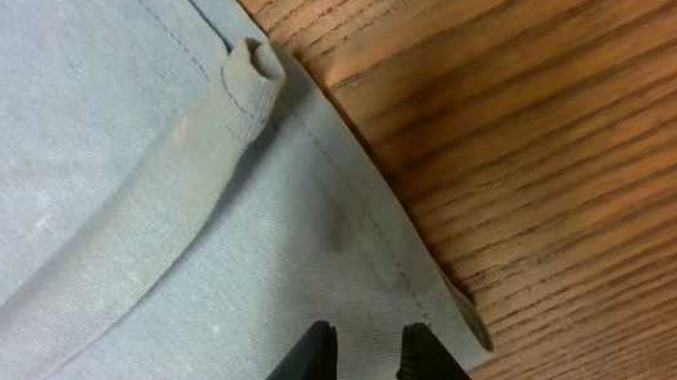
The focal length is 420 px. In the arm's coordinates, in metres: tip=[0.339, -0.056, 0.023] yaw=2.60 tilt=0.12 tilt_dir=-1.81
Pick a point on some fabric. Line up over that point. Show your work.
Fabric: pixel (184, 220)
Going straight down, the gripper lands at: (371, 277)
Error right in the image ≈ -0.054 m
Error up in the image ≈ 0.018 m
Image right, in the arm's axes = (cos(yaw), sin(yaw)) = (cos(2.60), sin(2.60)) = (-0.857, 0.516)
Image up, in the arm's axes = (-sin(yaw), cos(yaw)) = (-0.516, -0.857)
Move = error right × image right + error up × image up = -0.054 × (-0.857, 0.516) + 0.018 × (-0.516, -0.857) = (0.037, -0.043) m
New position = tip + move = (0.339, -0.056) + (0.037, -0.043) = (0.376, -0.099) m
Distance to move = √(0.037² + (-0.043)²) = 0.057 m
Lined up already (within 0.02 m)? 0.057 ≥ 0.02, so no
